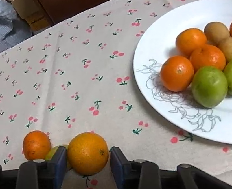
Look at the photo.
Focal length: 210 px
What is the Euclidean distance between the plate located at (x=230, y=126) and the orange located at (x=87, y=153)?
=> About 4 inches.
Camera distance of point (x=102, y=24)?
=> About 12 inches.
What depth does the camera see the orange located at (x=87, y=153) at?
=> About 6 inches.
